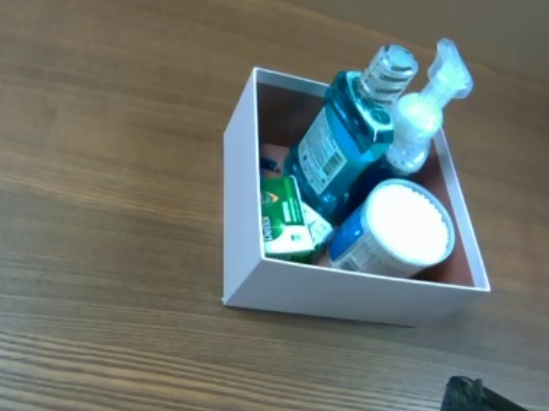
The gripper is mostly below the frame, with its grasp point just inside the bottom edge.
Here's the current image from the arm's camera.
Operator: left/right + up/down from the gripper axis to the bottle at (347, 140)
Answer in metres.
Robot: Right: 0.104 metres, down: 0.026 metres.
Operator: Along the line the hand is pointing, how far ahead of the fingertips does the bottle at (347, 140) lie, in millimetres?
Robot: 299 millimetres.
